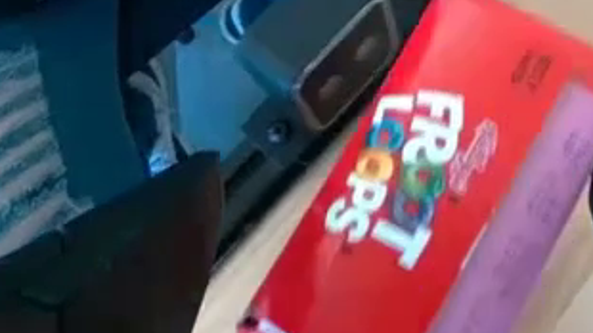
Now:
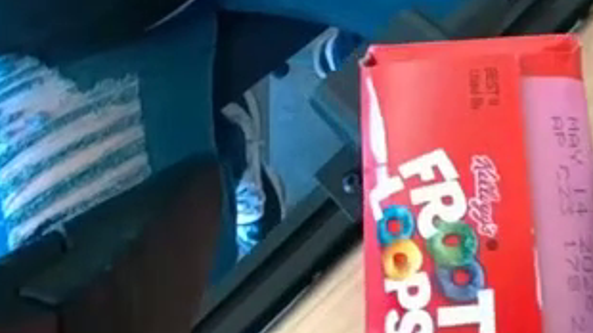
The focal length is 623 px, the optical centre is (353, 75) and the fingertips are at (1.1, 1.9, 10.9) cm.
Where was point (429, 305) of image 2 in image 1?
[374, 213]
